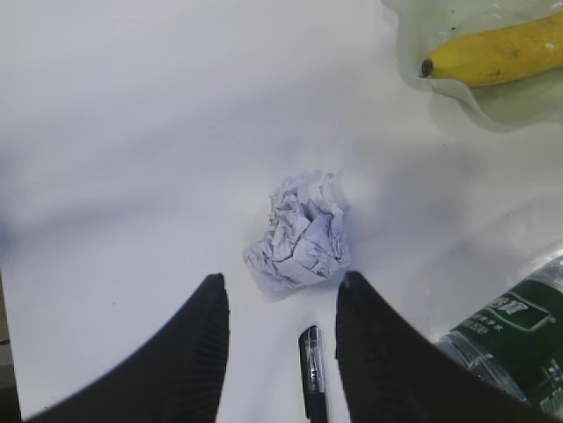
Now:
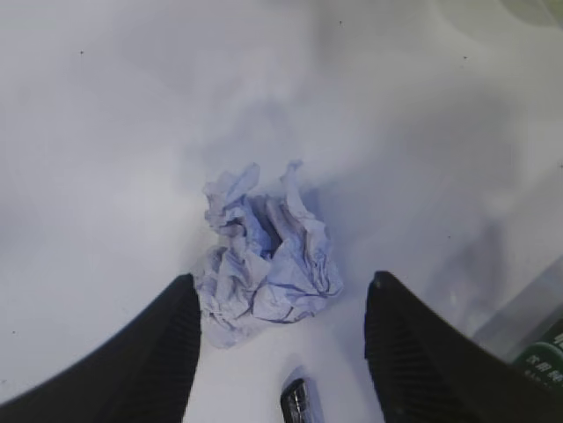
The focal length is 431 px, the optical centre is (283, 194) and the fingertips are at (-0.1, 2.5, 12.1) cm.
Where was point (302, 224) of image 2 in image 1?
[330, 209]
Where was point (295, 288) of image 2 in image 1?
[320, 247]
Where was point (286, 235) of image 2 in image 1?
[318, 214]
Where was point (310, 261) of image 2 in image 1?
[331, 235]
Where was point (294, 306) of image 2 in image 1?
[318, 259]
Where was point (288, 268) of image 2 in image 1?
[318, 232]
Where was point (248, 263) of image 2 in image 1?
[295, 221]
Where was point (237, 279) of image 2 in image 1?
[286, 233]
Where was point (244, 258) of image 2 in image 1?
[292, 222]
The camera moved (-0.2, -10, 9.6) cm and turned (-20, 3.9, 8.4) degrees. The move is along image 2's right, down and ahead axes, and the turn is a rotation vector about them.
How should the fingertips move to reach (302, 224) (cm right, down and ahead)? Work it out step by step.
In image 1: (330, 209)
Lens distortion: small
Without the rotation = (330, 209) rotated by (20, -3.9, -8.4) degrees = (292, 49)
Disparity in y = 49 − 224 = -175 px
Pixels from centre = 49 − 194 = -145 px
Depth = (focal length × move down − pixels from centre × move ahead) / disparity = (431 × (-10) − (-145) × 9.6) / (-175) = (-4310 − (-1392)) / (-175) = -2918 / (-175) = 16.7 cm
Right of the camera = (x − centre x) × depth / focal length = (302 − 283) × 16.7 / 431 = 0.7 cm
Down from the camera = (y − centre y) × depth / focal length = (224 − 194) × 16.7 / 431 = 1.2 cm
From the fingertips = (right, down, depth) − fingertips = (0.7, 1.2, 16.7) − (-0.1, 2.5, 12.1) = (0.8, -1.3, 4.6) cm
Between the fingers? no
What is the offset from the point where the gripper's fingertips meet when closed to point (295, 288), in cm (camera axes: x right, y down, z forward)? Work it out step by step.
In image 1: (320, 247)
Lens distortion: small
Without the rotation = (320, 247) rotated by (20, -3.9, -8.4) degrees = (287, 91)
Disparity in y = 91 − 288 = -197 px
Pixels from centre = 91 − 194 = -103 px
Depth = (focal length × move down − pixels from centre × move ahead) / disparity = (431 × (-10) − (-103) × 9.6) / (-197) = (-4310 − (-988.8)) / (-197) = -3321.2 / (-197) = 16.9 cm
Right of the camera = (x − centre x) × depth / focal length = (295 − 283) × 16.9 / 431 = 0.5 cm
Down from the camera = (y − centre y) × depth / focal length = (288 − 194) × 16.9 / 431 = 3.7 cm
From the fingertips = (right, down, depth) − fingertips = (0.5, 3.7, 16.9) − (-0.1, 2.5, 12.1) = (0.6, 1.2, 4.8) cm
Between the fingers? no
